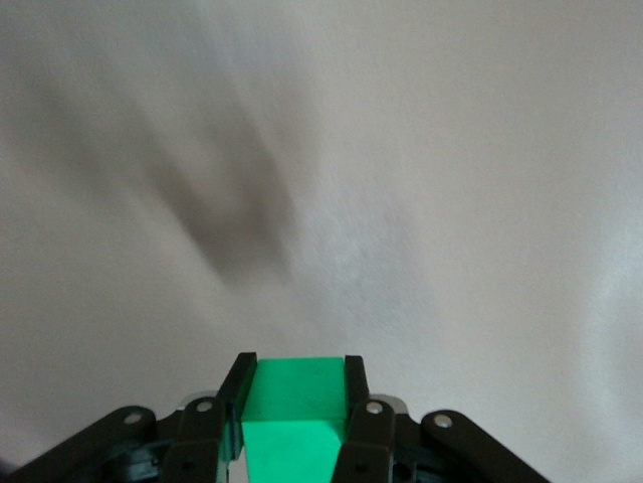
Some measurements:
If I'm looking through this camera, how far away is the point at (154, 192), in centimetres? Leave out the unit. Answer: 18.9
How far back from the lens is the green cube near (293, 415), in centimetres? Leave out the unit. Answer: 12.3
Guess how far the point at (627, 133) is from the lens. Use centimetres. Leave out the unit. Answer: 20.5
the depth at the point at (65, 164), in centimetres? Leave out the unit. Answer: 17.8
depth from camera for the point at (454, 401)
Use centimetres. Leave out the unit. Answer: 28.2
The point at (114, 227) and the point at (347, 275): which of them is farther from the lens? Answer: point at (347, 275)
